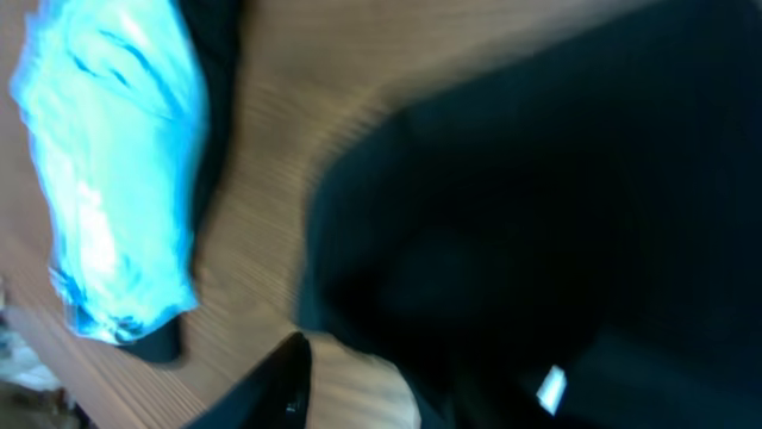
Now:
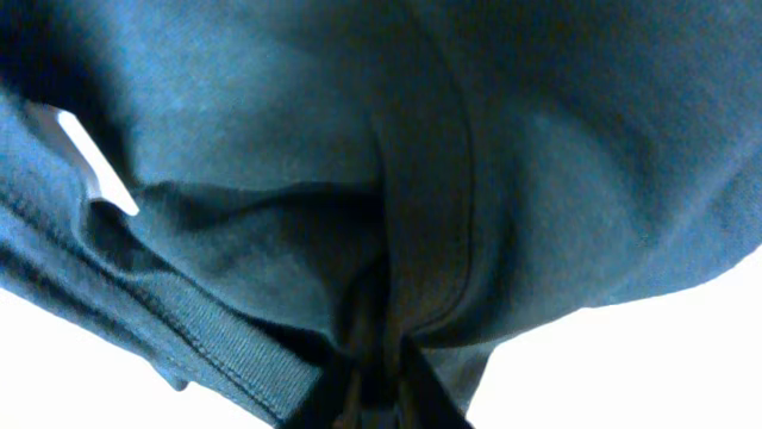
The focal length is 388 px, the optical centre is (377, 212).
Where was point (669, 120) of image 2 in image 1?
out of view
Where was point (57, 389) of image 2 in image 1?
out of view
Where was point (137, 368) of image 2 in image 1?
out of view
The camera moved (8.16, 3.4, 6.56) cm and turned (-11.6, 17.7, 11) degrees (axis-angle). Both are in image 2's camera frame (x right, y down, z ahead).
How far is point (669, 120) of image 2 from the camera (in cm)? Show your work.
Same point in image 1: out of view, so can't triangulate
Depth ≈ 11.5 cm
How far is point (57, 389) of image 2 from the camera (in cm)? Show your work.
Same point in image 1: out of view, so can't triangulate
Depth ≈ 22.0 cm
